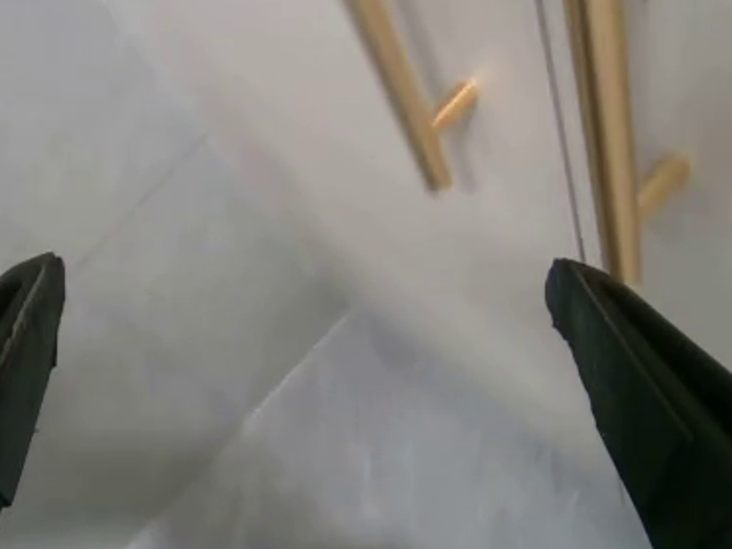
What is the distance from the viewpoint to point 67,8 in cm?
49.5

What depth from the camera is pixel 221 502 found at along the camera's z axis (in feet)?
2.82

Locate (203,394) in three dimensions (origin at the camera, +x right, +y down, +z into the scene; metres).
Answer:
(-0.211, 0.157, 0.819)

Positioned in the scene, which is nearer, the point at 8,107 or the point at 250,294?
the point at 8,107

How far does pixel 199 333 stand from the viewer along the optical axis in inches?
30.12

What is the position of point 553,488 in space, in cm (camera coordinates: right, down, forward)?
(19.5, 22.7, 71.5)

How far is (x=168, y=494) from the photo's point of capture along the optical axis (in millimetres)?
878

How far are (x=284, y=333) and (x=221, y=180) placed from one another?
0.26 meters

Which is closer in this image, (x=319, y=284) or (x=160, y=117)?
(x=160, y=117)

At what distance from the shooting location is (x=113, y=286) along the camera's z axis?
0.65 meters

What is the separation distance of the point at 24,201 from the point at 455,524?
22.14 inches

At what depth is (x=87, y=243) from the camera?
60.7cm

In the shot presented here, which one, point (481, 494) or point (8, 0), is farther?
point (481, 494)

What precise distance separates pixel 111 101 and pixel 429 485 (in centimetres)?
54.3

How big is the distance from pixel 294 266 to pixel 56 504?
426 millimetres

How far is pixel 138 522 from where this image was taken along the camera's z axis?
872 mm

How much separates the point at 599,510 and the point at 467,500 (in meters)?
0.13

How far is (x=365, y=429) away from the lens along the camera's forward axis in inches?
32.67

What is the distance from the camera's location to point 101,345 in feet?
2.23

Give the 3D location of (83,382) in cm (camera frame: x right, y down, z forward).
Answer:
(-31.7, 12.2, 68.7)

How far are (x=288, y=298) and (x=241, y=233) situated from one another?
0.13 meters
